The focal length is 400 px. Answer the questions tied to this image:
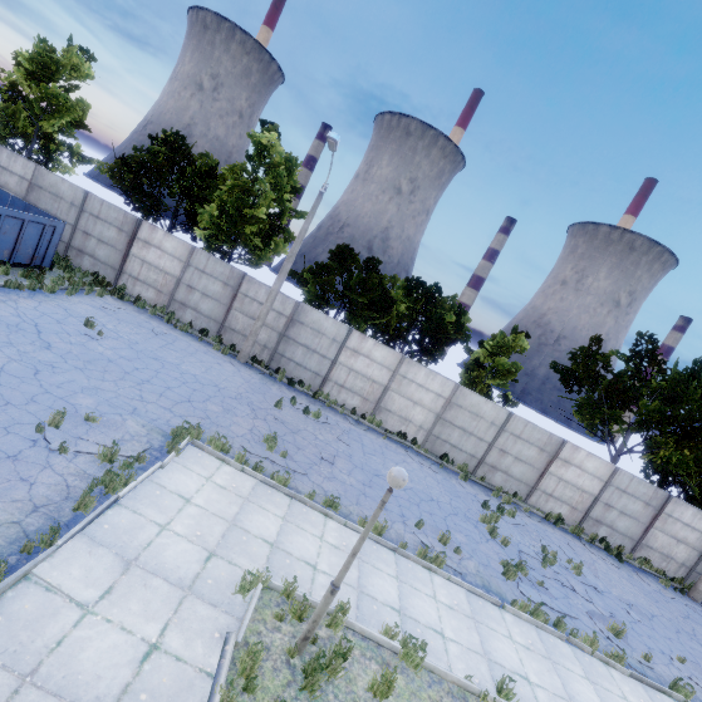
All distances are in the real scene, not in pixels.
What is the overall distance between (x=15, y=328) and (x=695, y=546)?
2968 cm

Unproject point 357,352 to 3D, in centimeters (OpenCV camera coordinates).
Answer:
(29, 6, 1973)

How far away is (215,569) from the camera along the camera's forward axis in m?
7.09

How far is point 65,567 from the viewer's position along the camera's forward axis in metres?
5.72

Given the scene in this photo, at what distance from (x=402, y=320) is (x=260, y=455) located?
1464 cm

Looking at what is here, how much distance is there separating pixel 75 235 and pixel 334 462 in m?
17.3

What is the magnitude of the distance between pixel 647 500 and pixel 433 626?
1705cm

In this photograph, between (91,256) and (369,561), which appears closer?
(369,561)

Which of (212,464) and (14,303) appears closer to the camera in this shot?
(212,464)

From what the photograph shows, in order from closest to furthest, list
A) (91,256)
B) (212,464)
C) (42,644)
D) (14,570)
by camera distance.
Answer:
(42,644)
(14,570)
(212,464)
(91,256)

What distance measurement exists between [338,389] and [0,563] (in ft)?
50.5

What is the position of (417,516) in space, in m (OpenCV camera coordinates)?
(2.12, 5.32, 12.96)

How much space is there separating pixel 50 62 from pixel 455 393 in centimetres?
2678

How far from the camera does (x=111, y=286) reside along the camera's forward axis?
1932cm

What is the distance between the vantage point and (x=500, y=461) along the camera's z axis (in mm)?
20006

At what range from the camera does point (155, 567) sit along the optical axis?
21.4 ft

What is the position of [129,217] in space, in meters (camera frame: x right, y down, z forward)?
(-10.79, -6.49, 19.31)

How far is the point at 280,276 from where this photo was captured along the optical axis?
18116 millimetres

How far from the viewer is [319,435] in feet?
50.1

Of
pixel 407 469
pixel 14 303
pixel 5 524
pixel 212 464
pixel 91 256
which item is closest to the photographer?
pixel 5 524

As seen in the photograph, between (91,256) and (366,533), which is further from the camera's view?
(91,256)

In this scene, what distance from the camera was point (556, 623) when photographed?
35.6 ft

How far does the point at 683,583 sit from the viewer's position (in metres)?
20.3
